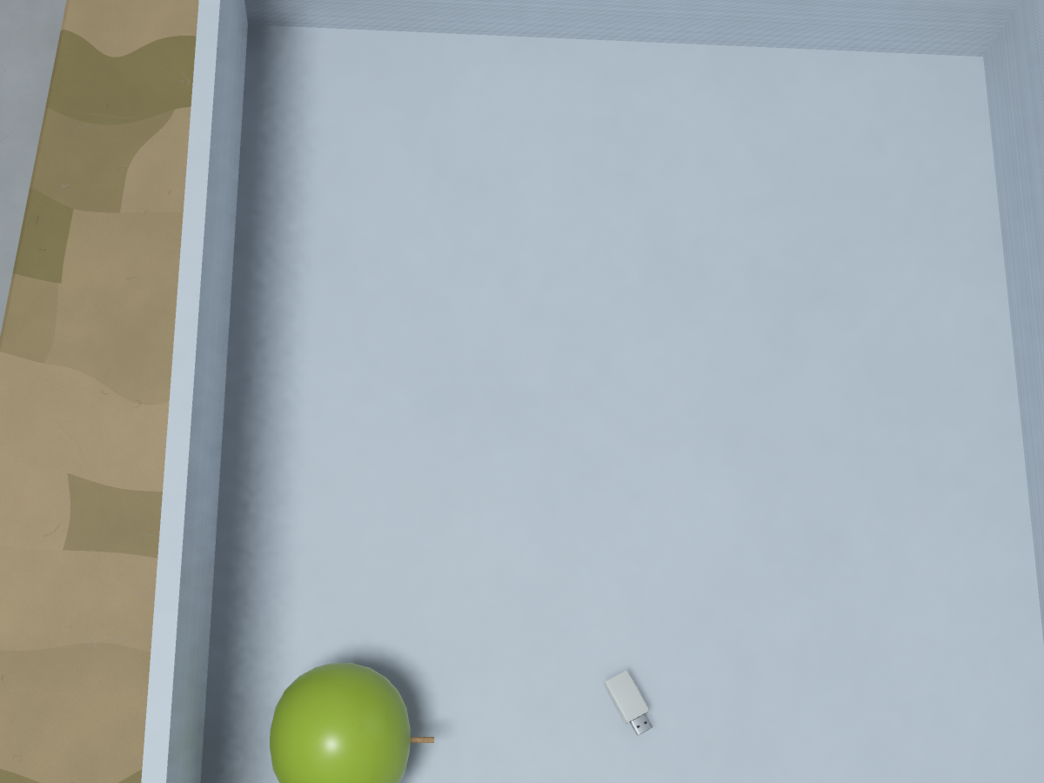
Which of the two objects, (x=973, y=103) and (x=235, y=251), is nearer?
(x=235, y=251)

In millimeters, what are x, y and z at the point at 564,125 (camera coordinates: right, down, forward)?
(21, -134, 836)

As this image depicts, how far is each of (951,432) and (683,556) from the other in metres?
0.147

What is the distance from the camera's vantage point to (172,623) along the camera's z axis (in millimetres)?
622

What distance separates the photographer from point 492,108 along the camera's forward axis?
0.836 m

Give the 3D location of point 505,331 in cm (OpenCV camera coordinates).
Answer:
(-0.8, -2.9, 79.7)

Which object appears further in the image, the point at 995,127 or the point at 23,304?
the point at 995,127

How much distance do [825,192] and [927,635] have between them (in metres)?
0.227

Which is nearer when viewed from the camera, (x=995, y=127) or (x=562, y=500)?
(x=562, y=500)

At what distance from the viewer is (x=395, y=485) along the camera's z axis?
2.520 ft

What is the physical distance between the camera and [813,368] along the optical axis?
2.639 feet

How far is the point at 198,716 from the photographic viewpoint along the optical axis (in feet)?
2.308

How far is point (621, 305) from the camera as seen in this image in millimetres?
807

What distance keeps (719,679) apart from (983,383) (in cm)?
20.0

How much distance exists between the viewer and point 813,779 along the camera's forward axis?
2.427ft

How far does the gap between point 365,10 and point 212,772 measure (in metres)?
0.376

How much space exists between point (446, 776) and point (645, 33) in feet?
1.262

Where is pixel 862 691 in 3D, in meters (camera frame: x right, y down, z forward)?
(0.155, 0.136, 0.754)

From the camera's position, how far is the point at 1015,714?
0.757m

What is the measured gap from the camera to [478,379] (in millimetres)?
788

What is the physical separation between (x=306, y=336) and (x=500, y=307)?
0.094 metres
